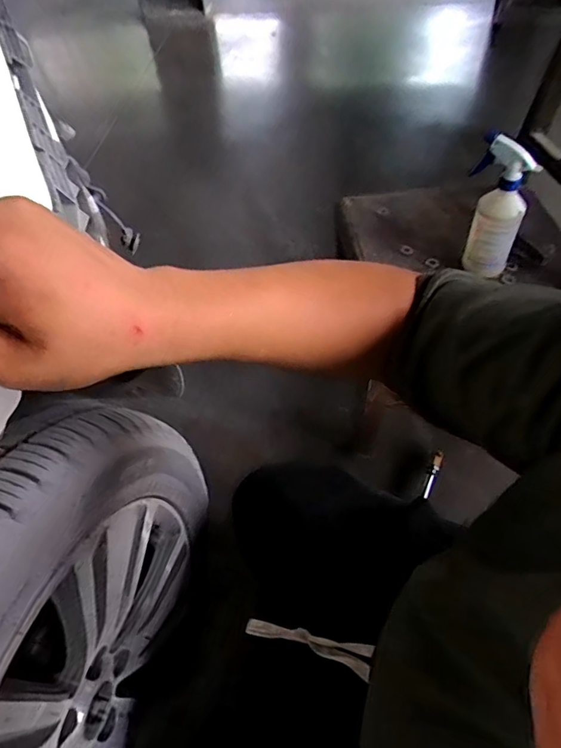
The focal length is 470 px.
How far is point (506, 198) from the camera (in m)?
0.705
